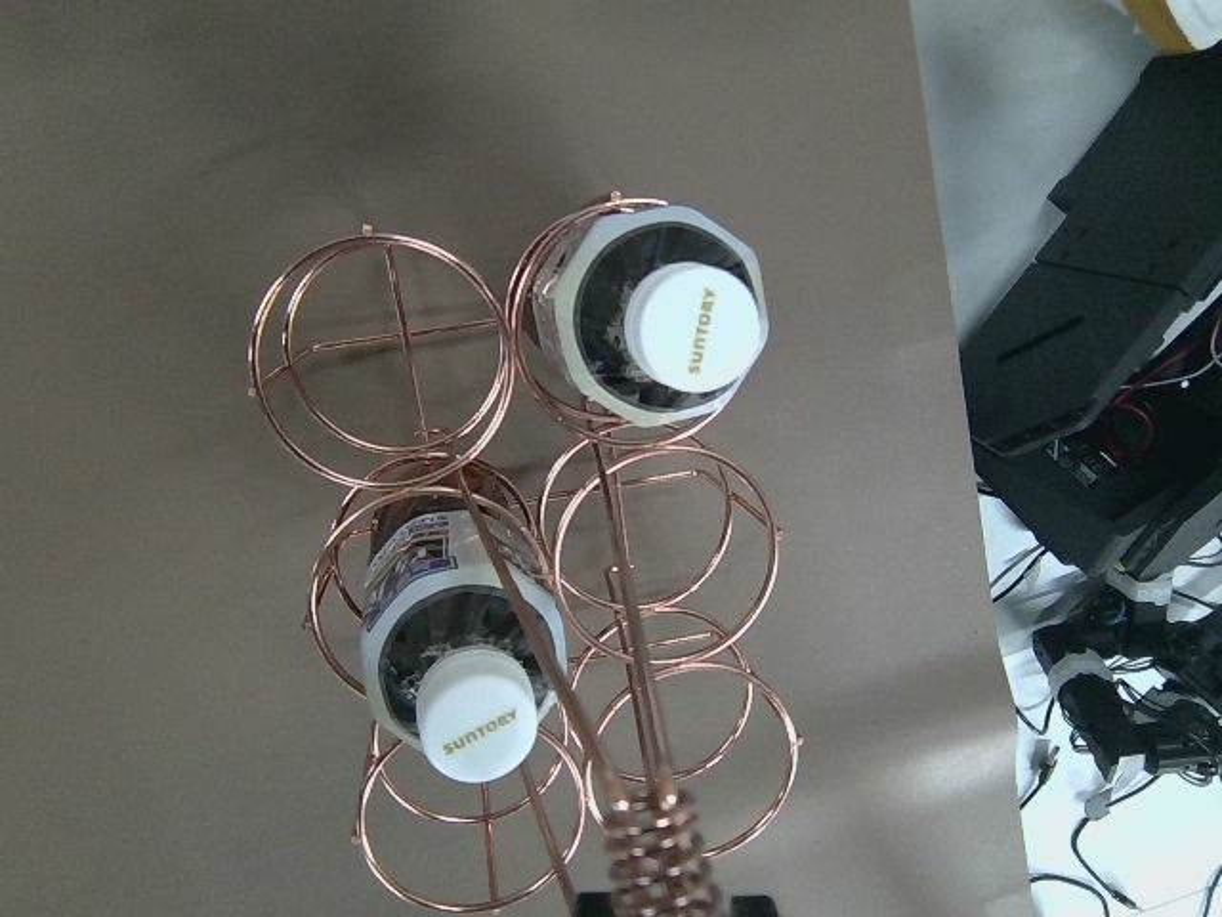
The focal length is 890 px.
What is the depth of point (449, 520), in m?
0.329
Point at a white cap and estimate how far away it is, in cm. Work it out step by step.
Location: (694, 329)
Endpoints: (625, 327), (762, 327)
Size in the image = 762 - 625 = 137 px
Real size ≈ 3.8 cm
Distance = focal length · real size / size in the image = 890 · 3.8 / 137 = 24.7 cm
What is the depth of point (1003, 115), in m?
0.529
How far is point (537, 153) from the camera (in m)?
0.403
